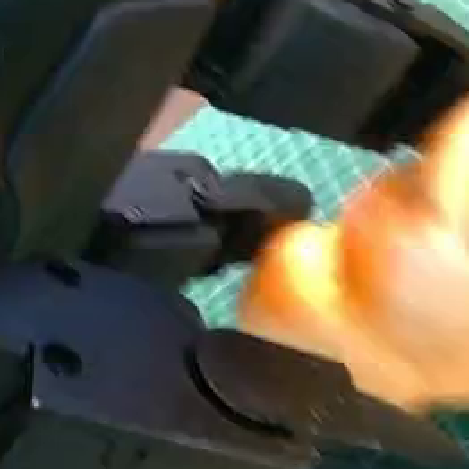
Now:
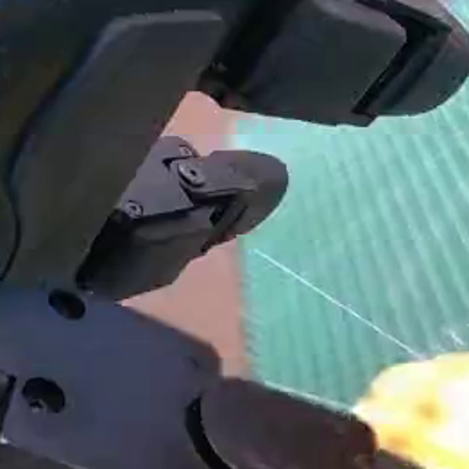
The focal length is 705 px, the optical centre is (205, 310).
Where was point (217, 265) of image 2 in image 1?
hidden
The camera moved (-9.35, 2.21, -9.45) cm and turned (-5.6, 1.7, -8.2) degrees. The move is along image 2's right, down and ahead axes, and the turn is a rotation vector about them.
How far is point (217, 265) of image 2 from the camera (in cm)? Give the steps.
Same point in image 1: hidden, so can't triangulate
Depth ≈ 41.2 cm
